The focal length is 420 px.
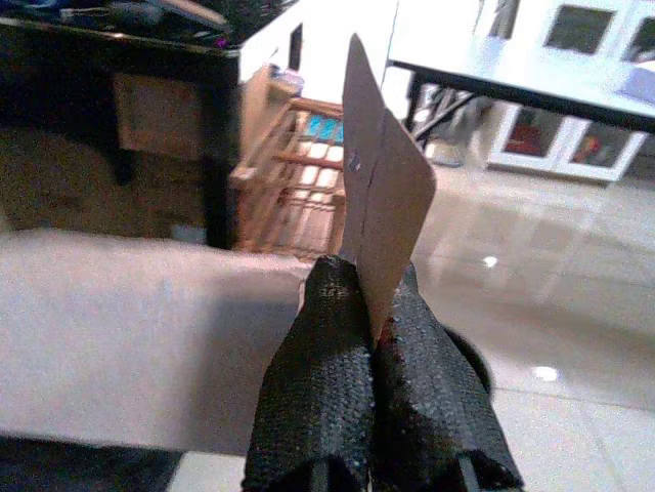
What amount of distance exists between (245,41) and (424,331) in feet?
2.78

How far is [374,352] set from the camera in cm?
6.3

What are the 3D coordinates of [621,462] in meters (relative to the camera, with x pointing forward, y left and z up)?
(0.896, -0.631, -0.475)

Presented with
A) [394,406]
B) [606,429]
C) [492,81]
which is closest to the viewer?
[394,406]

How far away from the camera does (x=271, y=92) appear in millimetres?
1321

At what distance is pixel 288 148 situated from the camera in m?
0.96

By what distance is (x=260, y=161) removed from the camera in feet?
2.89

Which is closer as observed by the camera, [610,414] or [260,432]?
[260,432]

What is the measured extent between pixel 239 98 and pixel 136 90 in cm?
24.0

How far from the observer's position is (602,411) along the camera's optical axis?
38.79 inches

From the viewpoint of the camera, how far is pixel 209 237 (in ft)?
3.05

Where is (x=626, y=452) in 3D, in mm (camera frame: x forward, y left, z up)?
(915, -656, -462)

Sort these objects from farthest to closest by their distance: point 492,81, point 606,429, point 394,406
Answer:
point 606,429 → point 492,81 → point 394,406

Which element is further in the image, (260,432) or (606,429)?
(606,429)

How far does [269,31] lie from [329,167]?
37.8 cm

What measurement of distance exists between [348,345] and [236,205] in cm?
84.1

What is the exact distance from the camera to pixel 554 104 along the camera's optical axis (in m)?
0.72

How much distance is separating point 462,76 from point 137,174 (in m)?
0.76

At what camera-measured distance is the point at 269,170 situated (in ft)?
2.84

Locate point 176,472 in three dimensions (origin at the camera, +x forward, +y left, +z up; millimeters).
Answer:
(774, 285, -430)

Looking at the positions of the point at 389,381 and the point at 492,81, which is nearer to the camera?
the point at 389,381

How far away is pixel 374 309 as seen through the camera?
0.07 meters

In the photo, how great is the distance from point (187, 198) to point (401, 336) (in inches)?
40.72
